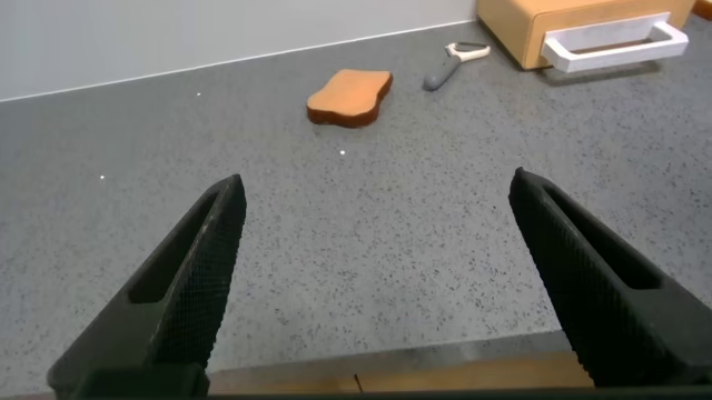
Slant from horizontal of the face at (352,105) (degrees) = 1°
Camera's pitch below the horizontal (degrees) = 46°
